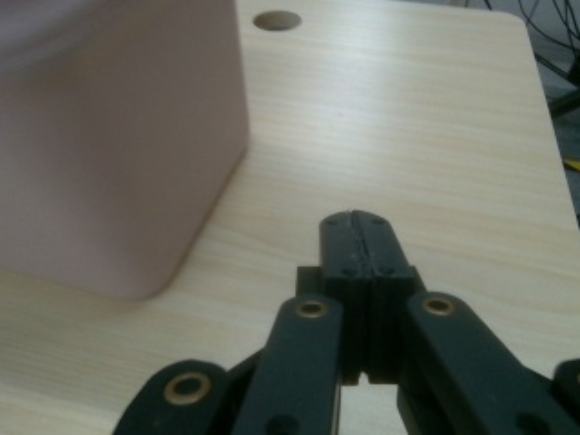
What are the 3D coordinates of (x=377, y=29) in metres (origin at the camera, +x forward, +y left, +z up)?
(0.388, -0.088, 0.188)

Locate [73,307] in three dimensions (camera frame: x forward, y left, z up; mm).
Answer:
(202, 107, -45)

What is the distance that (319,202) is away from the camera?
9.45 inches

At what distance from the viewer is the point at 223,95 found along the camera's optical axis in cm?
21.8

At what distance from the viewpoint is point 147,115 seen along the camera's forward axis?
0.516ft

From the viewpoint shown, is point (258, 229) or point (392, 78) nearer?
point (258, 229)

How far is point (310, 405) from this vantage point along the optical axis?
4.9 centimetres

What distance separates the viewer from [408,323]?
6.8cm

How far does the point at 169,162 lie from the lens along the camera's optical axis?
0.591ft

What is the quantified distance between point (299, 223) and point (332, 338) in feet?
0.550

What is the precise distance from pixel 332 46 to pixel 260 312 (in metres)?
0.277

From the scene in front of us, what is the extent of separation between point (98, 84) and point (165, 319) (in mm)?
113

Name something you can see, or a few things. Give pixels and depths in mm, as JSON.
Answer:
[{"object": "box", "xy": [86, 127], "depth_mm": 132}]

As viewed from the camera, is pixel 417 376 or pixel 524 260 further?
pixel 524 260

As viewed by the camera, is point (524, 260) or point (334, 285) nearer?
point (334, 285)

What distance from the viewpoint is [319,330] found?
65 millimetres

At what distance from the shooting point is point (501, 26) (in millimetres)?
389
